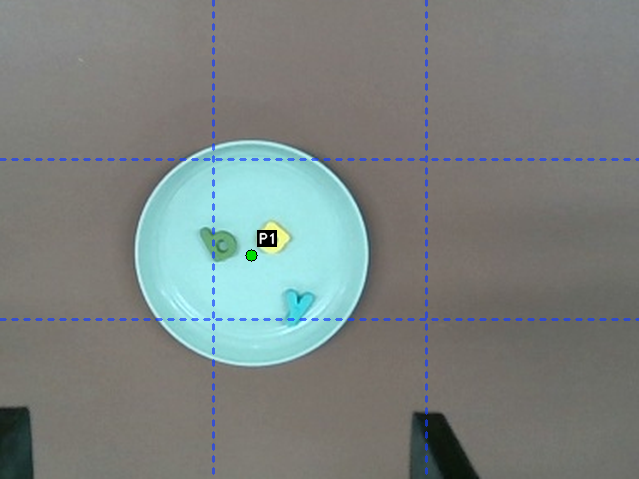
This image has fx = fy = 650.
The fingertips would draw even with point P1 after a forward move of 40.3 cm.
